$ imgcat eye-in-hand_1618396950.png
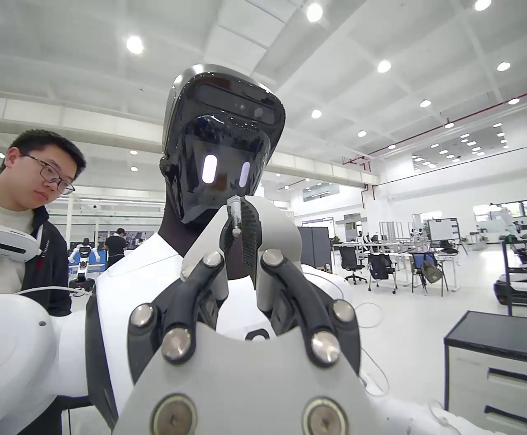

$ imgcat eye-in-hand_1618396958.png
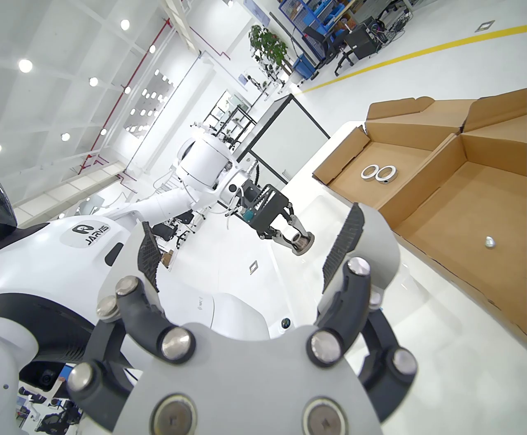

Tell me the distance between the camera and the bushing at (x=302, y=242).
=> about 1.2 feet
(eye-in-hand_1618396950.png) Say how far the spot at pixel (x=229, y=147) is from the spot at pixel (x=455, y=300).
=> about 13.5 feet
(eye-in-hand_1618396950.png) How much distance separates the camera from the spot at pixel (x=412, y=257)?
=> about 9.9 feet
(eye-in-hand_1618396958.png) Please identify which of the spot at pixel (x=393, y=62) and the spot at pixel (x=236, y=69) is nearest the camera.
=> the spot at pixel (x=393, y=62)
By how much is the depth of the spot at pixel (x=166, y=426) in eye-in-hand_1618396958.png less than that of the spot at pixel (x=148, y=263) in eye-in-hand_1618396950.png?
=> 0.7 feet
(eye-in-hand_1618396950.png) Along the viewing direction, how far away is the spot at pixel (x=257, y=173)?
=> about 1.0 feet
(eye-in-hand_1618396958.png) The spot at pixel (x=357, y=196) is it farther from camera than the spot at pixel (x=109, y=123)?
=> no
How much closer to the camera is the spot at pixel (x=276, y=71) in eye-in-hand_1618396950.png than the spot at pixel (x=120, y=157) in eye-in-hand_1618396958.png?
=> 6.4 feet
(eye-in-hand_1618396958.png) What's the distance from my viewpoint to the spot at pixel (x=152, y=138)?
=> about 18.5 feet
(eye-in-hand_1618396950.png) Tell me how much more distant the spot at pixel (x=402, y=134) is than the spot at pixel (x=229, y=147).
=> about 16.8 feet
